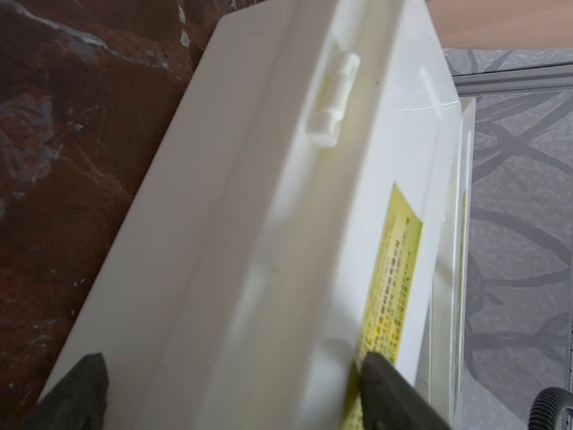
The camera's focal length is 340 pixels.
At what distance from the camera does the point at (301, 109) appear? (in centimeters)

In camera coordinates, the point at (301, 109) has a depth of 10.3cm.

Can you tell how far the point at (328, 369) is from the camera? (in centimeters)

The camera is separated from the point at (328, 369) by 9.0cm.

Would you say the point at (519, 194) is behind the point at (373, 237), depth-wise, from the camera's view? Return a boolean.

true

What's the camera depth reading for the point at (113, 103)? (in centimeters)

The z-distance from the camera to the point at (113, 103) is 11.7cm.

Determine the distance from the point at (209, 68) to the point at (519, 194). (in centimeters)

The vector from the point at (209, 68) to the point at (519, 194) has a length of 75.1cm.

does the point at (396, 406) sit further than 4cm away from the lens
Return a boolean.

true

